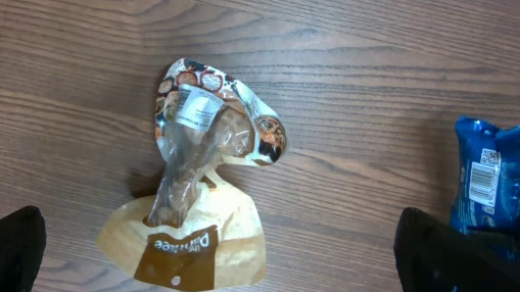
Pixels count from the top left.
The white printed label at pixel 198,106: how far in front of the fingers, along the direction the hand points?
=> 19.1 centimetres
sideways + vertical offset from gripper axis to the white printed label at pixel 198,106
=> left: 1.4 centimetres, down: 5.3 centimetres
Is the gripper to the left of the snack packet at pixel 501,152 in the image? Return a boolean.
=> true
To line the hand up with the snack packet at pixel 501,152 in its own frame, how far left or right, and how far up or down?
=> right: 22.3 centimetres, down: 7.0 centimetres
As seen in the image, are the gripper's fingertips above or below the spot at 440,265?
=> above
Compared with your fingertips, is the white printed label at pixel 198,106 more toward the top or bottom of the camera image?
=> top
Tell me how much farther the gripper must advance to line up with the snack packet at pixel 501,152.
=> 14.5 centimetres
